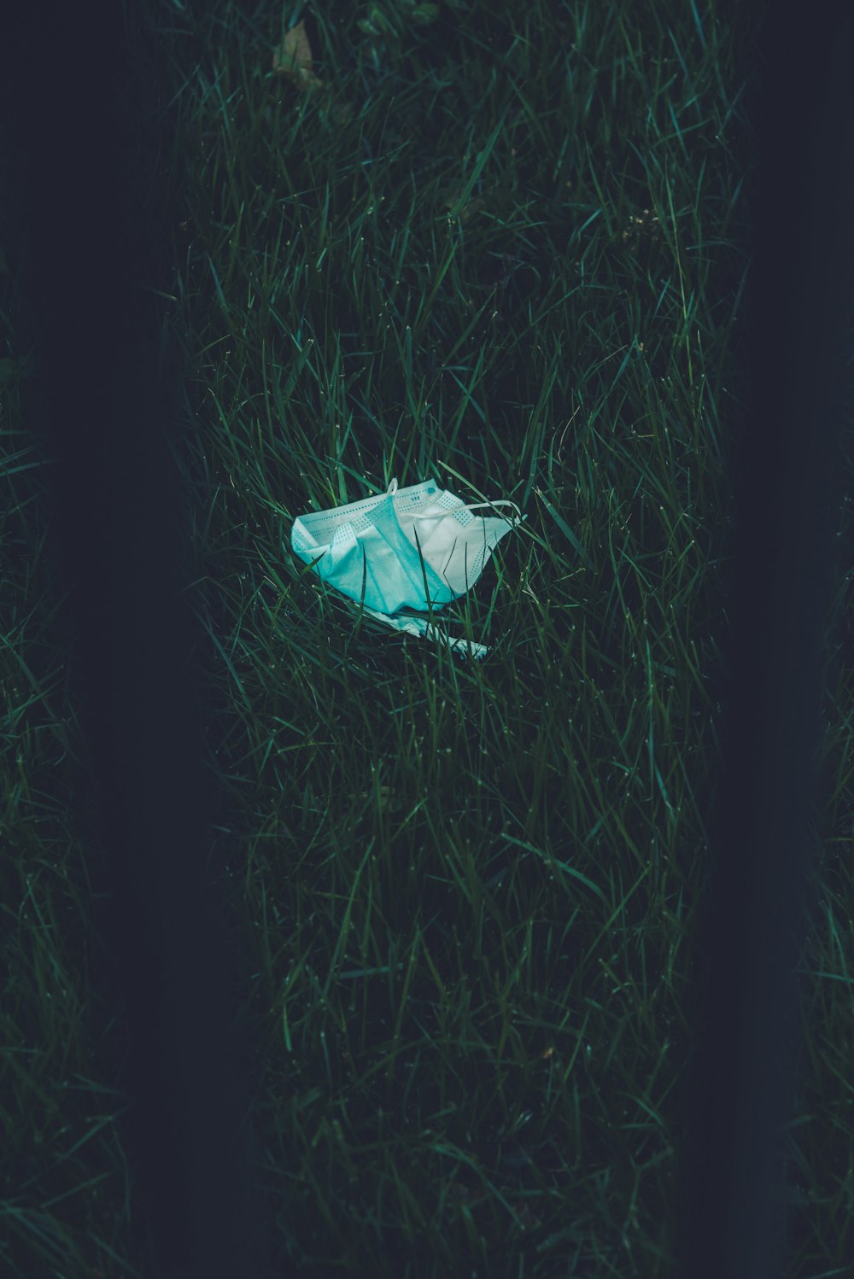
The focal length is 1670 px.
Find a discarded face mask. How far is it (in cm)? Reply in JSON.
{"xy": [403, 551], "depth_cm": 123.3}
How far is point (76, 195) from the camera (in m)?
0.72
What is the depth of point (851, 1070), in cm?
99.3
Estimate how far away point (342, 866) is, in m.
1.05
